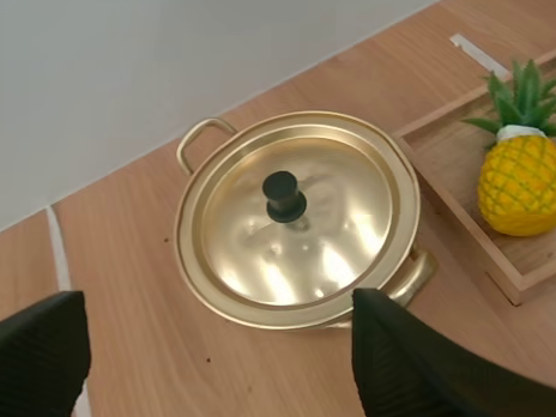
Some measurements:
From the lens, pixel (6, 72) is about 37.3 centimeters away.
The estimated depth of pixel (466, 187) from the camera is 36.5 centimeters.
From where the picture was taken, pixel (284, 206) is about 30.0 centimeters away.
